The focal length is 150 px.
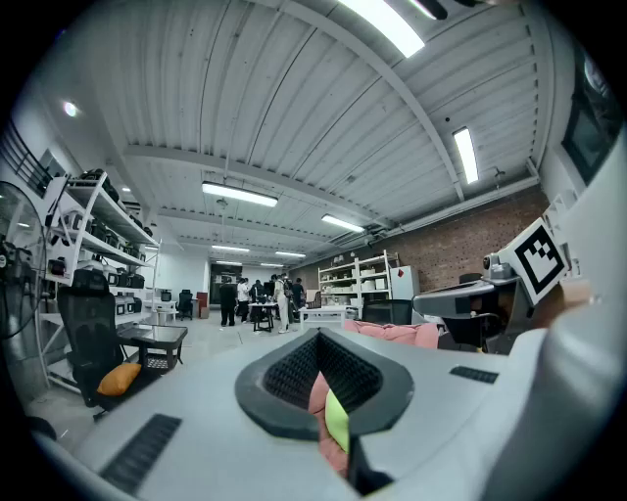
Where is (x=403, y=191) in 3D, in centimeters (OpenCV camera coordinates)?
(173.8, -125.9, 252.7)

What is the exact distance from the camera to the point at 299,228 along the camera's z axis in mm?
4277

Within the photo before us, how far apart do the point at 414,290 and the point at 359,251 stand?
7.716 feet

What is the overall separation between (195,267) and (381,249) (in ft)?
21.709

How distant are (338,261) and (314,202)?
100.40 inches

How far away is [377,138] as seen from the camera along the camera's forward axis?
1.525 metres

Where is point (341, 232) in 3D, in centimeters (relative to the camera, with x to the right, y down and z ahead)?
(86.1, -73.3, 468.1)

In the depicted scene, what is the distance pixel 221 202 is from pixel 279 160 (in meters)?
1.173

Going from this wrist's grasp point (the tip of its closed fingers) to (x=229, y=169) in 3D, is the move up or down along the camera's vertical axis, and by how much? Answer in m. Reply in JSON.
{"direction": "up", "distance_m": 1.243}

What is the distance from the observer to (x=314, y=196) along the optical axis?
2.464 meters

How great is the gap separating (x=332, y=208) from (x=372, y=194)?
951 mm

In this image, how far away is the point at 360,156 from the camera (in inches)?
72.28

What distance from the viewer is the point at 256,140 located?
60.26 inches

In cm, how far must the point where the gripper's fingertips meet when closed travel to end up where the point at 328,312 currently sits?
239.6

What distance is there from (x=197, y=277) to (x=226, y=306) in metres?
2.049

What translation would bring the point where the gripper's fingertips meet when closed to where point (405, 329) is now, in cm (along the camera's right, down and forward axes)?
(54.3, 40.0, 65.6)

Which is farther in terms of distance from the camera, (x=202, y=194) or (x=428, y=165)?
(x=202, y=194)

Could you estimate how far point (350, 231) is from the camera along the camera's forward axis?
14.065ft

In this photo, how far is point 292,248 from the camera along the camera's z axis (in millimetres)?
5997

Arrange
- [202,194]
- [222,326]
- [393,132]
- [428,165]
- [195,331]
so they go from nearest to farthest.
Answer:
[393,132], [428,165], [202,194], [195,331], [222,326]

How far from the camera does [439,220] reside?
111.95 inches

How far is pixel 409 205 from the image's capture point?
303.5cm

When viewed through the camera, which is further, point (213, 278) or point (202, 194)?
point (213, 278)

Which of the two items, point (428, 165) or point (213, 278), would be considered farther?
point (213, 278)

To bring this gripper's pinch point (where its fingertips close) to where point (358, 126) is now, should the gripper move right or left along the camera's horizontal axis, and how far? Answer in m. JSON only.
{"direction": "right", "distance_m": 0.507}

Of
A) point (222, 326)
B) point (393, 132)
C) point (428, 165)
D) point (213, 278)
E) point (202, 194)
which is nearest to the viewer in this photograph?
point (393, 132)

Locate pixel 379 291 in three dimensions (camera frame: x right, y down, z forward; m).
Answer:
(1.634, 0.909, 3.498)
